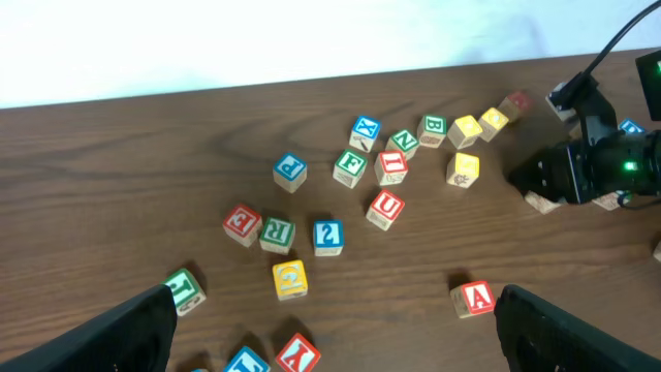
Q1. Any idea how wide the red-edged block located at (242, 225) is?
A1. about 36 mm

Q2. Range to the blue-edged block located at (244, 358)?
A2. about 292 mm

